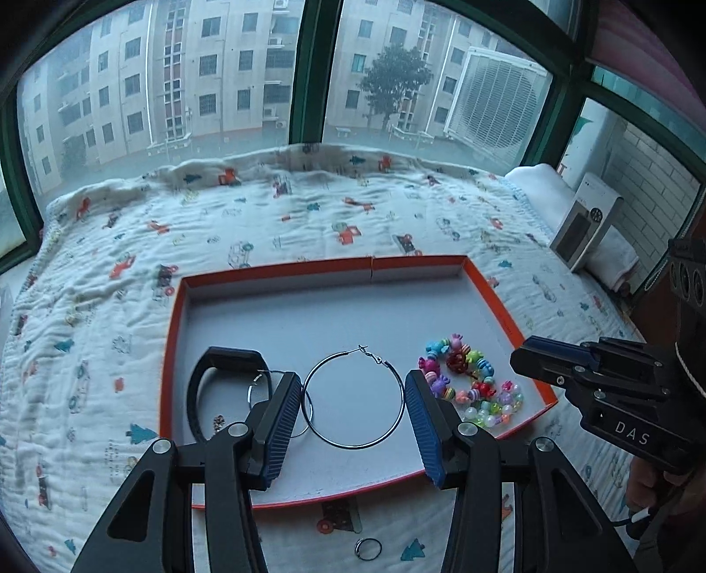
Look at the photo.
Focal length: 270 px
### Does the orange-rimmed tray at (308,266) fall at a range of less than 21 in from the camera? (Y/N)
Y

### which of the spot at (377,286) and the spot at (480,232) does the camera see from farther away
the spot at (480,232)

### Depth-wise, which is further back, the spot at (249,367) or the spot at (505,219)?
the spot at (505,219)

